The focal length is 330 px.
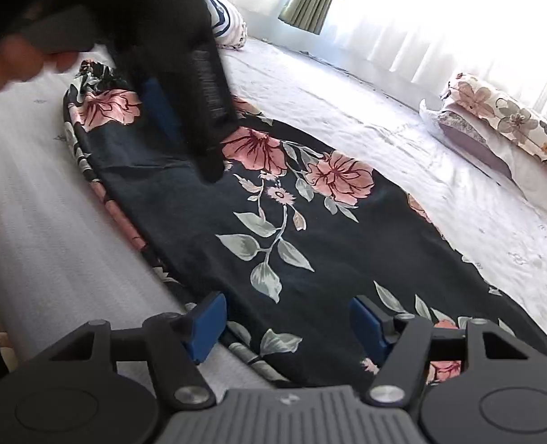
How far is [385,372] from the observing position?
63mm

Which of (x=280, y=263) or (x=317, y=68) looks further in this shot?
(x=317, y=68)

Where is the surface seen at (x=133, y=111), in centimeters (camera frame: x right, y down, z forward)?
(-12.9, -10.0, 27.6)

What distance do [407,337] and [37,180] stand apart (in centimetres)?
23.4

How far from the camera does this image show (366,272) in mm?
240

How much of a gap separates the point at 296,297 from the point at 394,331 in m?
0.108

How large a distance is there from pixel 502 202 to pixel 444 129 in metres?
0.432

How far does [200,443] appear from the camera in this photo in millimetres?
44

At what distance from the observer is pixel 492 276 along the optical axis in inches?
13.72

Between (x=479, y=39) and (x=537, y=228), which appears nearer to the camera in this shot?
(x=537, y=228)

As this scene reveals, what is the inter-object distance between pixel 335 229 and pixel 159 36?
0.206 meters

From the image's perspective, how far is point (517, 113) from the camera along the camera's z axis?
953mm

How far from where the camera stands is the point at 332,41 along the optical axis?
1.678 metres

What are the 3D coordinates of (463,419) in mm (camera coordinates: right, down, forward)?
(33, 35, 45)

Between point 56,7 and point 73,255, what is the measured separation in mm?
125

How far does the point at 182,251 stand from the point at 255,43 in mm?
1426

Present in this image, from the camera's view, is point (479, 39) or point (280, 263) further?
point (479, 39)

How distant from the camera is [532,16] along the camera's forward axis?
1.042 meters

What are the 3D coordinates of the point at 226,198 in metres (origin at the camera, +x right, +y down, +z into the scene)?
(-0.035, -0.017, 0.249)

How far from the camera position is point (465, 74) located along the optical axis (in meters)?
1.058

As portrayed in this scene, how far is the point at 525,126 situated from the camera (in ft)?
3.098

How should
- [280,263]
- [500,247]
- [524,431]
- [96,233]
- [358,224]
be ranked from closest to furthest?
1. [524,431]
2. [96,233]
3. [280,263]
4. [358,224]
5. [500,247]

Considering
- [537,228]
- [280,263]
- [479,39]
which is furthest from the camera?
[479,39]
